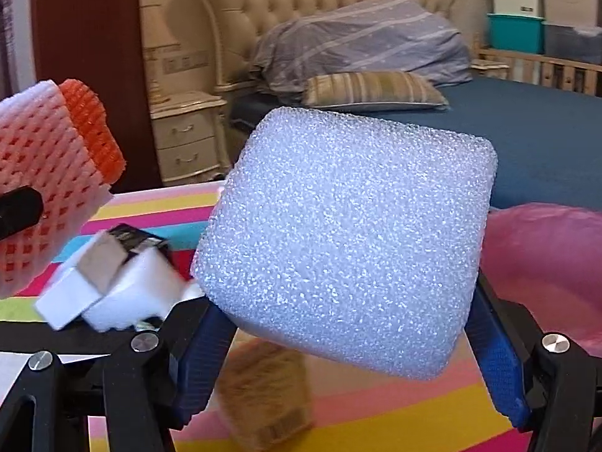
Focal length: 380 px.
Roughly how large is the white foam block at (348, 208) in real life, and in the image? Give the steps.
Physical size ≈ 6.5 cm
Opposite edges: (316, 356), (368, 117)
Apparent size = √((368 − 316)² + (356 − 117)²) = 245 px
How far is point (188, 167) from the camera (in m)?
1.717
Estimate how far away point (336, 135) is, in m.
0.104
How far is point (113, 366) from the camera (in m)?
0.062
